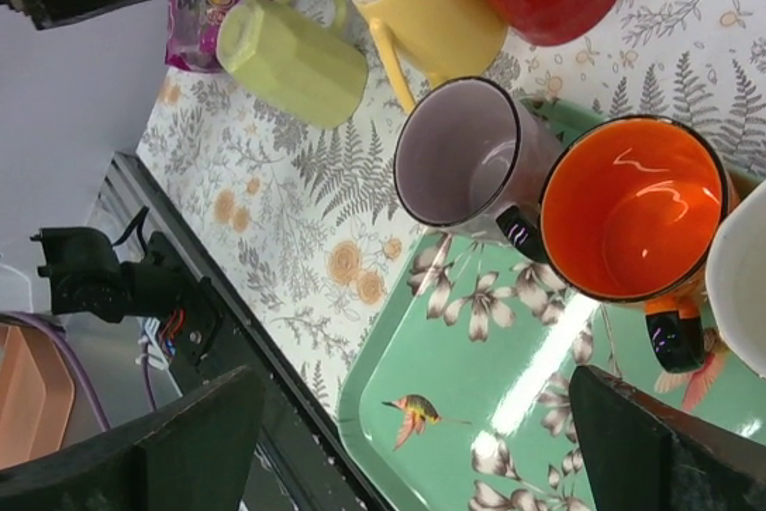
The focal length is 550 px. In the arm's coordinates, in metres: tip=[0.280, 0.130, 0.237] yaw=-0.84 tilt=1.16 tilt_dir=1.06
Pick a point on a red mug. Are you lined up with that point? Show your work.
Red mug: pixel (552, 4)
Going straight down, the gripper lands at: (644, 393)
Gap right in the image ~ -0.023 m
Gap up in the image ~ 0.244 m
Image right, in the arm's axes = (cos(yaw), sin(yaw)) = (cos(-0.84), sin(-0.84)) = (0.667, -0.745)
Image up, in the arm's axes = (-sin(yaw), cos(yaw)) = (0.745, 0.667)
Move = gap right * image right + gap up * image up = -0.023 * (0.667, -0.745) + 0.244 * (0.745, 0.667) = (0.166, 0.180) m
Target = tip + move = (0.280, 0.130) + (0.166, 0.180) = (0.446, 0.310) m
Length of the move = sqrt(0.166**2 + 0.180**2) = 0.245 m
Lined up (within 0.02 m)? 0.245 >= 0.02, so no
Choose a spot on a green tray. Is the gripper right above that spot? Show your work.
Green tray: pixel (490, 487)
Going straight down, the gripper lands at: (644, 393)
Gap right in the image ~ -0.108 m
Gap up in the image ~ -0.062 m
Image right, in the arm's axes = (cos(yaw), sin(yaw)) = (cos(-0.84), sin(-0.84)) = (0.667, -0.745)
Image up, in the arm's axes = (-sin(yaw), cos(yaw)) = (0.745, 0.667)
Move = gap right * image right + gap up * image up = -0.108 * (0.667, -0.745) + (-0.062) * (0.745, 0.667) = (-0.118, 0.039) m
Target = tip + move = (0.280, 0.130) + (-0.118, 0.039) = (0.162, 0.169) m
Length of the move = sqrt((-0.118)**2 + 0.039**2) = 0.124 m
Lined up (within 0.02 m)? 0.124 >= 0.02, so no
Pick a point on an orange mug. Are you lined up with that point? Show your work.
Orange mug: pixel (637, 197)
Going straight down, the gripper lands at: (644, 393)
Gap right in the image ~ 0.009 m
Gap up in the image ~ 0.115 m
Image right, in the arm's axes = (cos(yaw), sin(yaw)) = (cos(-0.84), sin(-0.84)) = (0.667, -0.745)
Image up, in the arm's axes = (-sin(yaw), cos(yaw)) = (0.745, 0.667)
Move = gap right * image right + gap up * image up = 0.009 * (0.667, -0.745) + 0.115 * (0.745, 0.667) = (0.092, 0.070) m
Target = tip + move = (0.280, 0.130) + (0.092, 0.070) = (0.372, 0.200) m
Length of the move = sqrt(0.092**2 + 0.070**2) = 0.116 m
Lined up (within 0.02 m)? 0.116 >= 0.02, so no
